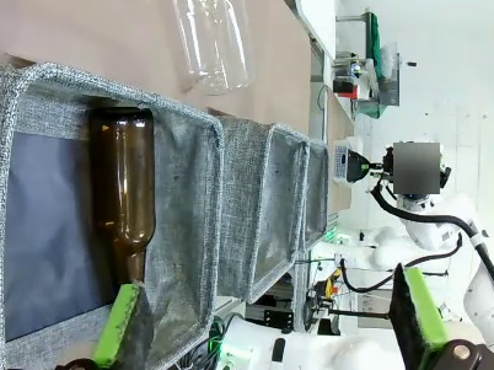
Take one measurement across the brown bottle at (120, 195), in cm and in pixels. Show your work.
Real size ≈ 5.3 cm
Edge pixels: (93, 196), (154, 194)
Apparent size = √((154 - 93)² + (196 - 194)²) = 61 px
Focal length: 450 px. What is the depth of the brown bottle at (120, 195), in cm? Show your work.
Distance from the camera = focal length × real size / apparent size = 450 × 5.3 / 61 = 39.1 cm
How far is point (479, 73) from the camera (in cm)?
290.4
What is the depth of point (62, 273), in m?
0.36
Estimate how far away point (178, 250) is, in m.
0.47
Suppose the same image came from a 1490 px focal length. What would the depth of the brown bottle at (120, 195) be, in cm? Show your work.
Distance from the camera = focal length × real size / apparent size = 1490 × 5.3 / 61 = 129.5 cm
